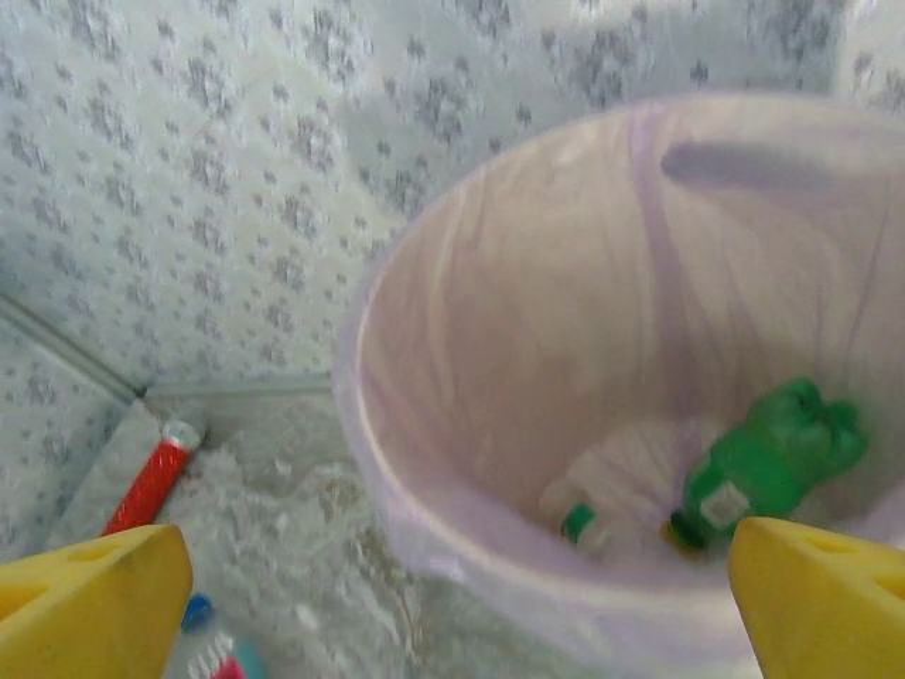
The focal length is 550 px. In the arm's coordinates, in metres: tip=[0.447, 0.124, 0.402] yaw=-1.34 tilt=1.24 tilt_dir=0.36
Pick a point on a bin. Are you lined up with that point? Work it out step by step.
Bin: at (424, 468)
Going straight down, the gripper lands: below the picture
Error right in the picture: about -0.049 m
Error up in the picture: about 0.078 m
Picture right, in the arm's axes = (cos(yaw), sin(yaw)) = (cos(-1.34), sin(-1.34)) = (0.229, -0.973)
Picture up, in the arm's axes = (-sin(yaw), cos(yaw)) = (0.973, 0.229)
Move = error right * picture right + error up * picture up = -0.049 * (0.229, -0.973) + 0.078 * (0.973, 0.229) = (0.065, 0.066) m
New position = tip + move = (0.447, 0.124) + (0.065, 0.066) = (0.512, 0.190) m
Distance to move = sqrt(0.065^2 + 0.066^2) = 0.093 m
Lined up (within 0.02 m)? 0.093 >= 0.02, so no
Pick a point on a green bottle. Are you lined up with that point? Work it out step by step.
Green bottle: at (771, 460)
Going straight down, the gripper lands: below the picture
Error right in the picture: about 0.108 m
Error up in the picture: about 0.140 m
Picture right, in the arm's axes = (cos(yaw), sin(yaw)) = (cos(-1.34), sin(-1.34)) = (0.229, -0.973)
Picture up, in the arm's axes = (-sin(yaw), cos(yaw)) = (0.973, 0.229)
Move = error right * picture right + error up * picture up = 0.108 * (0.229, -0.973) + 0.140 * (0.973, 0.229) = (0.161, -0.073) m
New position = tip + move = (0.447, 0.124) + (0.161, -0.073) = (0.608, 0.051) m
Distance to move = sqrt(0.161^2 + (-0.073)^2) = 0.177 m
Lined up (within 0.02 m)? 0.177 >= 0.02, so no
